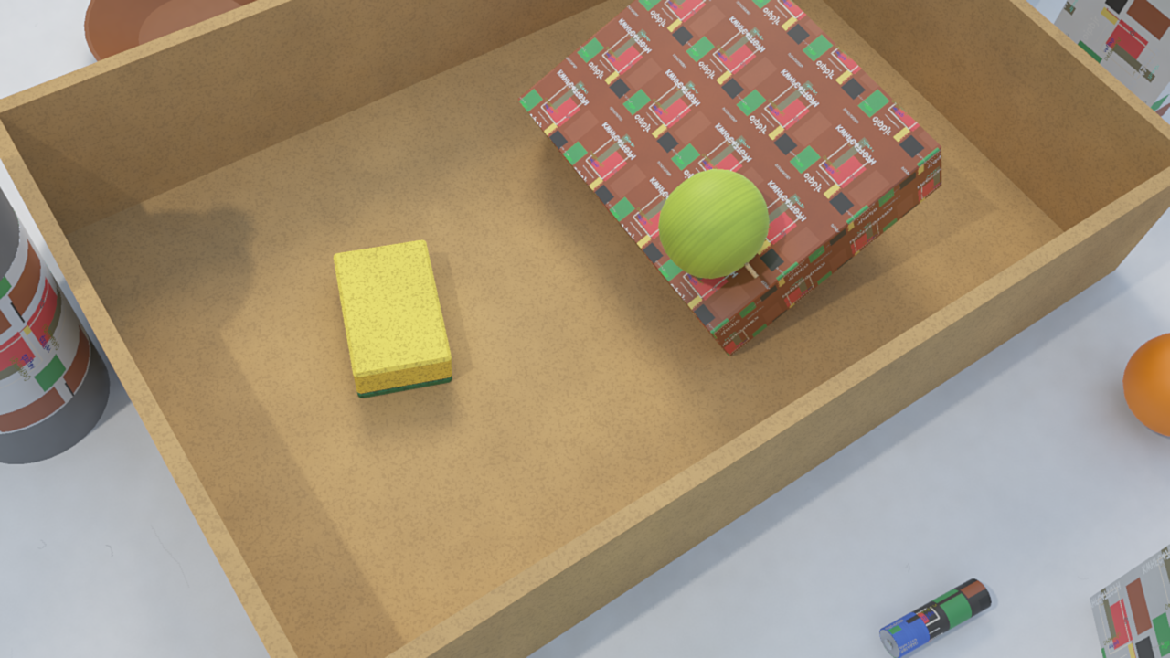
the battery seen at (x=935, y=618) range from camera	62.8 centimeters
lens-to-sponge seen at (x=392, y=319) distance	68.2 centimeters
the box seen at (x=748, y=121) camera distance	69.7 centimeters
